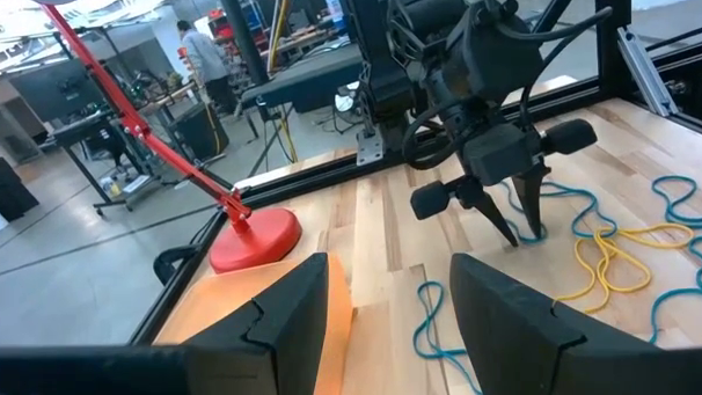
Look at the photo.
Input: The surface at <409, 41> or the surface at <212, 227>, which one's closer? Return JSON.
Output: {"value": "surface at <409, 41>"}
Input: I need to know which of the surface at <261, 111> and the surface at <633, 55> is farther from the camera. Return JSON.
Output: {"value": "surface at <261, 111>"}
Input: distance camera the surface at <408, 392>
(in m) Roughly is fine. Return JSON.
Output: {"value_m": 0.30}
